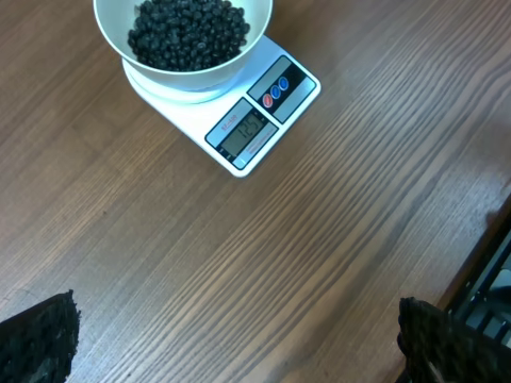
How far forward is the scale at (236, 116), measured from the fingertips along where the gripper points?
a: 0.313 metres
b: 1.156 metres
c: 0.601 metres
Answer: a
After a 0.2 metres push forward along its pointing axis, is the end effector still shy of the white bowl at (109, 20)?
a: Yes
b: No
Answer: a
Left or right of the claw is the white bowl?
a: right
b: left
Answer: b
In the wrist cam, what up/down offset separates the end effector's pointing axis from the white bowl?
a: up 0.075 metres
b: down 0.075 metres
Answer: a
To center the gripper on the scale, go left or right?
a: right
b: left
Answer: b
